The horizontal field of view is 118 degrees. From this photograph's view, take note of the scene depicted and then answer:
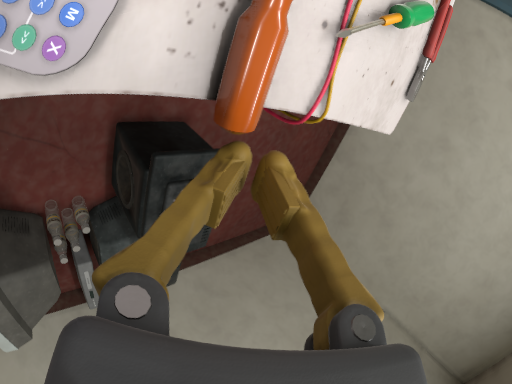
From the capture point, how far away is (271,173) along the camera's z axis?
11.7 cm

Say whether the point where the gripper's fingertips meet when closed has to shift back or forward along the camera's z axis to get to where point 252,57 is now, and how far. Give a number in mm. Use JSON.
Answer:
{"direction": "back", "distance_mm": 50}

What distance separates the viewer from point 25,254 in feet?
1.770

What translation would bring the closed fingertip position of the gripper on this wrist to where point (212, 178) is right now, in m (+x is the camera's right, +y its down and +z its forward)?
(-0.015, 0.008, -0.034)

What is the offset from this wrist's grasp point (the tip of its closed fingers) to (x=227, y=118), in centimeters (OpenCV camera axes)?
(-0.9, -1.8, -3.5)

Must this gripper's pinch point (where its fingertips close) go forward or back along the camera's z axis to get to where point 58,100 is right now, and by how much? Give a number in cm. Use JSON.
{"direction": "forward", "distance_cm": 43.3}

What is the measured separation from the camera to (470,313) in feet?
4.285

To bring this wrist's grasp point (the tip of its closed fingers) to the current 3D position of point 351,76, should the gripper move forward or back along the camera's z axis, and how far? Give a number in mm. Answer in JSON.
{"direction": "forward", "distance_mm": 35}

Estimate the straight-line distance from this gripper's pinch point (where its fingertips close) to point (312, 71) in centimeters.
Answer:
7.1

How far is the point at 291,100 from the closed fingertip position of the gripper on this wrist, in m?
0.050

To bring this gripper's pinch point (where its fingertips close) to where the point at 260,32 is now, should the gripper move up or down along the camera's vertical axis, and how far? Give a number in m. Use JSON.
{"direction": "up", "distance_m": 0.046}

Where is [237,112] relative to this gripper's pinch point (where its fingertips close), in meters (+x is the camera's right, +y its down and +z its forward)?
(-0.005, -0.020, -0.036)

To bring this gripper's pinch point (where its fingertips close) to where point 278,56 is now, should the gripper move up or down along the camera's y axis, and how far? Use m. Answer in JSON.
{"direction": "up", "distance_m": 0.043}

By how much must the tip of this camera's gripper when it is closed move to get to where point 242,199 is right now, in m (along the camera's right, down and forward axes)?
(-0.090, 0.064, 1.561)

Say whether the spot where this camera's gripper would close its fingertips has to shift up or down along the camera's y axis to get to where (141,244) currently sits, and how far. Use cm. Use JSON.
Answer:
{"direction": "down", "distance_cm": 2.8}

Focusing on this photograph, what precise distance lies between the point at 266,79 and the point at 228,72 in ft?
0.052

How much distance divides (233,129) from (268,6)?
5.3 centimetres

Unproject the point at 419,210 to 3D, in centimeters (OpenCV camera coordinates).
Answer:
(123.8, 14.0, 160.1)

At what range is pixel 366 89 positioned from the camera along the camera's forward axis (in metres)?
0.202
